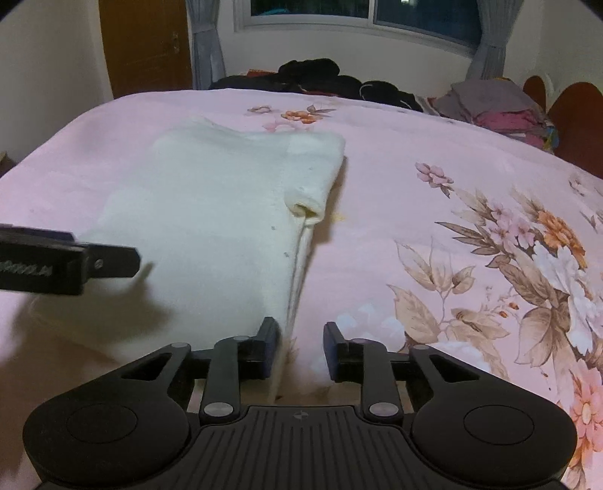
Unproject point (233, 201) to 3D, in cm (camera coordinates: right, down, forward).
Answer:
(-4.5, -4.1, 18.6)

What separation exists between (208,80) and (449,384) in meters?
2.06

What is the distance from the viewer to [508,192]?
0.943 ft

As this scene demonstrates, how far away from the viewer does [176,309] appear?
143 millimetres

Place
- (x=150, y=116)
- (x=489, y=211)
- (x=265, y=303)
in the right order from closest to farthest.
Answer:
(x=265, y=303), (x=489, y=211), (x=150, y=116)

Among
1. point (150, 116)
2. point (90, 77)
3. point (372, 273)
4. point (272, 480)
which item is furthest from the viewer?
point (90, 77)

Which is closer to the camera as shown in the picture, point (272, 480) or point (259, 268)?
point (272, 480)

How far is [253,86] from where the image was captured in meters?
0.99

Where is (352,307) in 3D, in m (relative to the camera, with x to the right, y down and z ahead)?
(0.035, 0.030, 0.181)

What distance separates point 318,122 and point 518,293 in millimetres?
336

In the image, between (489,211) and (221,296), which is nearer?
(221,296)

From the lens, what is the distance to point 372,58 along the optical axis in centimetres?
147.4

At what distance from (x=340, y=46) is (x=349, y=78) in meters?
0.58

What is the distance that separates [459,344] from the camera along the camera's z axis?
161 mm

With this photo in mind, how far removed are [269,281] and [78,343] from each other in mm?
149

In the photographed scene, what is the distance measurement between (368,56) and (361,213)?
1.84 m

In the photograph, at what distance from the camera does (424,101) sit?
4.826ft

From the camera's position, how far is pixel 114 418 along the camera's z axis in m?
0.05

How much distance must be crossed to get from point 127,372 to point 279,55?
2.05m

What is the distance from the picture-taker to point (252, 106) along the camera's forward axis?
417 mm

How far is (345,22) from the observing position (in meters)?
1.34

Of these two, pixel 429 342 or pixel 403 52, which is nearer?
pixel 429 342

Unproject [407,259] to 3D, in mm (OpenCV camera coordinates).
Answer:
(84, -1, 208)
